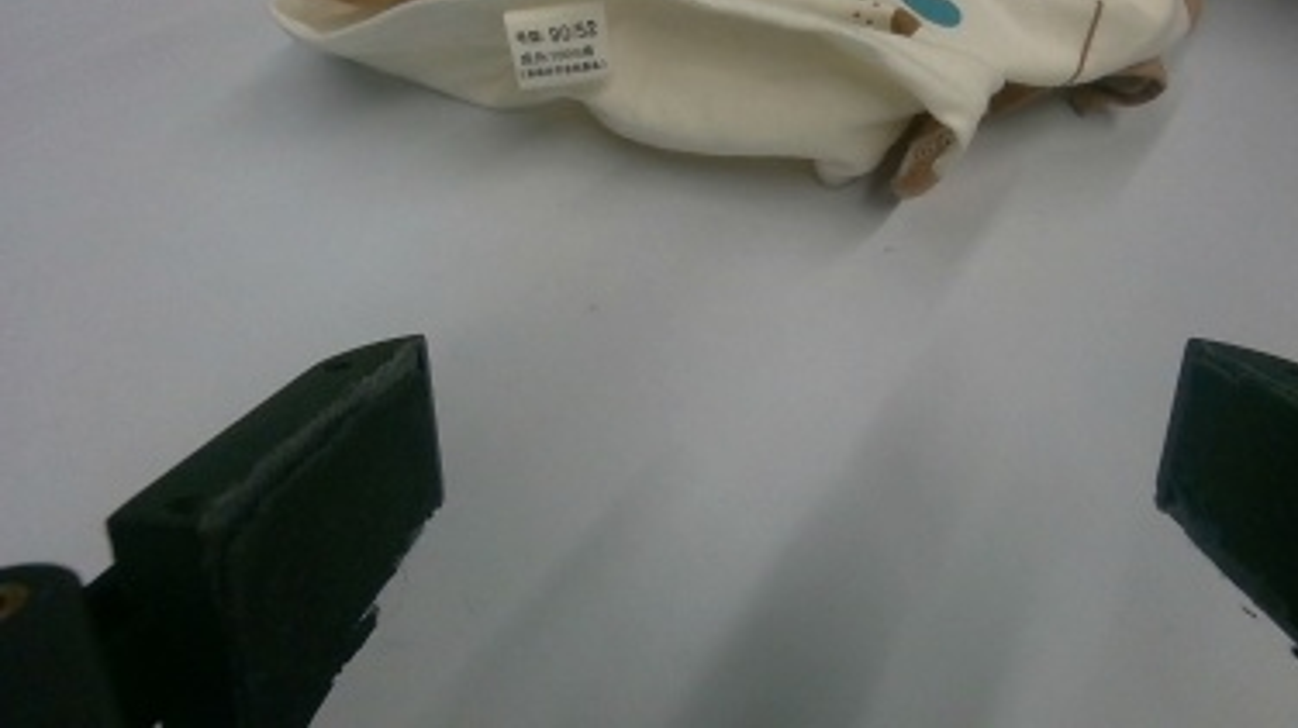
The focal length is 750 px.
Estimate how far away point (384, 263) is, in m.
0.16
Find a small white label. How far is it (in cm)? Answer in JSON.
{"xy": [557, 46], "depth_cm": 16.5}
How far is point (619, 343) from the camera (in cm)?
15.7
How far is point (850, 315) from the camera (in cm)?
17.2
